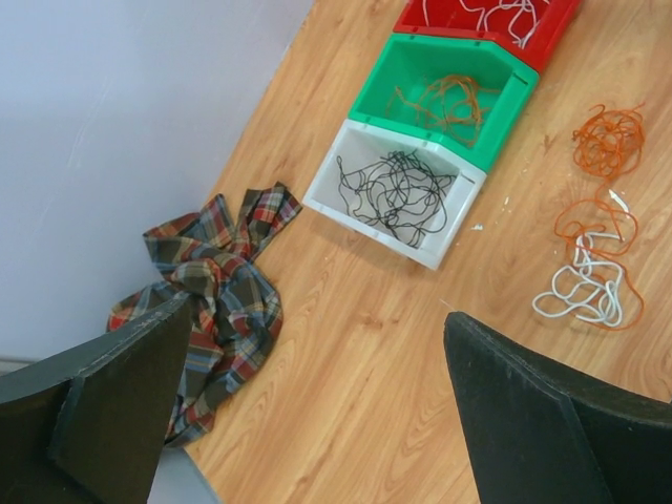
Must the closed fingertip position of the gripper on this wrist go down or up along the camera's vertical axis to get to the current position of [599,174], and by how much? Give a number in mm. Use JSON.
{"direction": "up", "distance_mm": 97}

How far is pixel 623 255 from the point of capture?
43.3 centimetres

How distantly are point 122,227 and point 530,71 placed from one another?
0.62 metres

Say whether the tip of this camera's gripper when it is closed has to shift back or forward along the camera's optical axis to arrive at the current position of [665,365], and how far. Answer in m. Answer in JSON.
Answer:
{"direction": "forward", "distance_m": 0.244}

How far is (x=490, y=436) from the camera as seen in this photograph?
0.348 feet

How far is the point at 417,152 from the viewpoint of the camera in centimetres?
51.7

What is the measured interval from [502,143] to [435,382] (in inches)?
10.65

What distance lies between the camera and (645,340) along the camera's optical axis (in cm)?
40.6

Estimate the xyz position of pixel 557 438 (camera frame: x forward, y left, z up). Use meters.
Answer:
(0.078, -0.038, -0.032)

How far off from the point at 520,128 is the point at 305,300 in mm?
343

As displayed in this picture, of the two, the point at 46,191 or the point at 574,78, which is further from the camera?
the point at 46,191

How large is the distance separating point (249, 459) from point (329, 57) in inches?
24.48

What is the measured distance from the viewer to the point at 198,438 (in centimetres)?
66.0

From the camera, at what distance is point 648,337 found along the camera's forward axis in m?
0.41

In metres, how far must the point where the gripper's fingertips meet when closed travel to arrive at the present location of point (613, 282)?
0.39

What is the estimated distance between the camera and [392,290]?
55.7 cm

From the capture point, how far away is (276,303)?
2.100ft

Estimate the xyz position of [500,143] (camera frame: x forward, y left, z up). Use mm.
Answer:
(498, -177, 118)

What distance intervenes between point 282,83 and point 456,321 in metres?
0.73

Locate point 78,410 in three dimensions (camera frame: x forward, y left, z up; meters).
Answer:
(0.079, 0.046, -0.028)

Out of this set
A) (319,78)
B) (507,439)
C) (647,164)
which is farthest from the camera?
(319,78)

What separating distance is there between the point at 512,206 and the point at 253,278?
0.36 metres

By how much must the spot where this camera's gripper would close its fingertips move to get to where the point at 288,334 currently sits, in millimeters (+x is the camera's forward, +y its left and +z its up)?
(477, 60, -94)

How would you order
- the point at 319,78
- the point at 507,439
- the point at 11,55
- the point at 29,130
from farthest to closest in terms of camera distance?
the point at 319,78
the point at 29,130
the point at 11,55
the point at 507,439

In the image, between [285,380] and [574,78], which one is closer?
[574,78]

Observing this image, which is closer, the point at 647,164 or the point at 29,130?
the point at 647,164

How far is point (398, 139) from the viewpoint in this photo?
1.694ft
